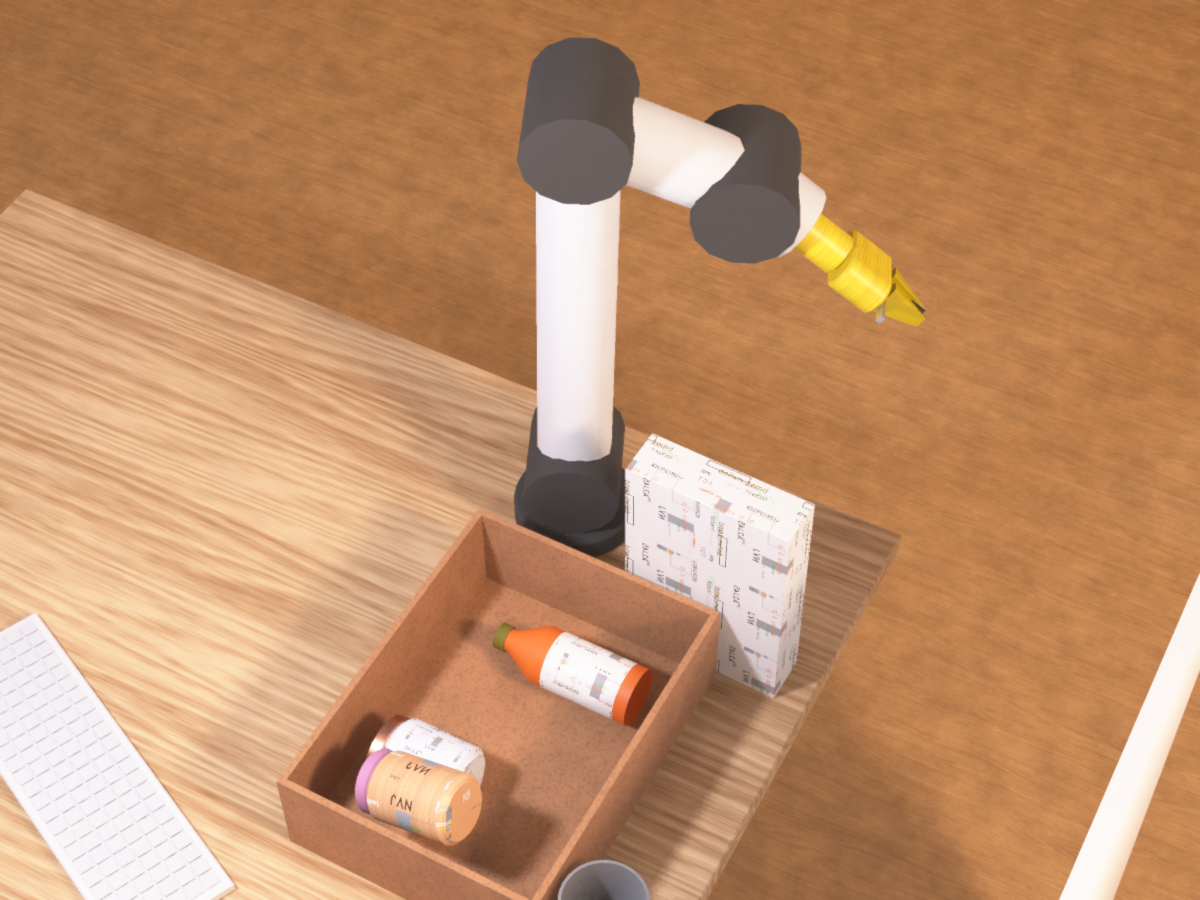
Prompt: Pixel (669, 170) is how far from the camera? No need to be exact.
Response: 7 ft.

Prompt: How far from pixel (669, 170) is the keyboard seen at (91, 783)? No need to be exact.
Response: 3 ft.

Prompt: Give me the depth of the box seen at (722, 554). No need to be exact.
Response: 7 ft.

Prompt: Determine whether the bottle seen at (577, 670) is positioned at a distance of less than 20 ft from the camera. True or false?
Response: True.

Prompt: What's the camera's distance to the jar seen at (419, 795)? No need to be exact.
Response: 7 ft.

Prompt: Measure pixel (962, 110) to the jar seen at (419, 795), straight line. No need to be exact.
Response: 9 ft.

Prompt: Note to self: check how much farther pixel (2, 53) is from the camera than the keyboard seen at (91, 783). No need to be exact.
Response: 7 ft.

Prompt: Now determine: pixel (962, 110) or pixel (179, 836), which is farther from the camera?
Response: Pixel (962, 110).

